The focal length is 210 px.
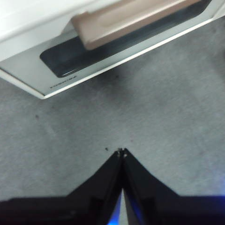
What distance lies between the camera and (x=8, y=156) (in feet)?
1.122

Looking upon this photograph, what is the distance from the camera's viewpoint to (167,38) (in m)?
0.328

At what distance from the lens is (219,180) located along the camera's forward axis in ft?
1.099

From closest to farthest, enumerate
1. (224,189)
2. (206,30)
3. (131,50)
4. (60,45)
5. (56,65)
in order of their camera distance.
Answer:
(60,45), (56,65), (131,50), (224,189), (206,30)

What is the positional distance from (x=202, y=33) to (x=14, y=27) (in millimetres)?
324

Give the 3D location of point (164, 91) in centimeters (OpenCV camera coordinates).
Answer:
(8.8, -3.6, 35.6)

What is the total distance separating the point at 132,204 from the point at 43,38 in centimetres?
14.7

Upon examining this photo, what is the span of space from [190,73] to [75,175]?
255mm

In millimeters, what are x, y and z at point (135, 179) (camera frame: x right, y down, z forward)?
(10, 29, 91)

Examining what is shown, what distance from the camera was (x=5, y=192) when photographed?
33.4cm

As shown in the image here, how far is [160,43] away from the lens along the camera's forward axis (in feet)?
1.085

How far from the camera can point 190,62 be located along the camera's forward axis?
0.363 meters

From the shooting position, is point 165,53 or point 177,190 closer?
point 177,190

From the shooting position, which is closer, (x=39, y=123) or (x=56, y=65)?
(x=56, y=65)

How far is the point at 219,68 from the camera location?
362mm

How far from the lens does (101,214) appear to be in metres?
0.071

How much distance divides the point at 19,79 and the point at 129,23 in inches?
5.14

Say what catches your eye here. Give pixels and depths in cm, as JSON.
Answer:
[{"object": "door lettering", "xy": [63, 81], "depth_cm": 29.6}, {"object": "handle", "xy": [132, 21], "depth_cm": 16.9}]
